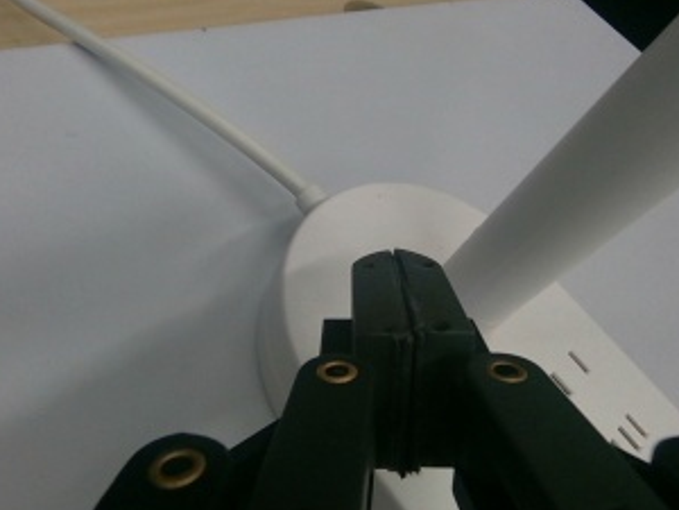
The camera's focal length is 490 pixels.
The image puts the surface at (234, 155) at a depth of 190 mm.
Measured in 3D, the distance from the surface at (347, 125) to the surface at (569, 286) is 125 mm.
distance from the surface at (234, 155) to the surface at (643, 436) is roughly 168 mm
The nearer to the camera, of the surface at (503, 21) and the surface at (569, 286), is the surface at (569, 286).
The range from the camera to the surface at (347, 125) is 227 mm.
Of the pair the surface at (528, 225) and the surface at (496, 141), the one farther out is the surface at (496, 141).
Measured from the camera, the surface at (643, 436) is 144 mm away.
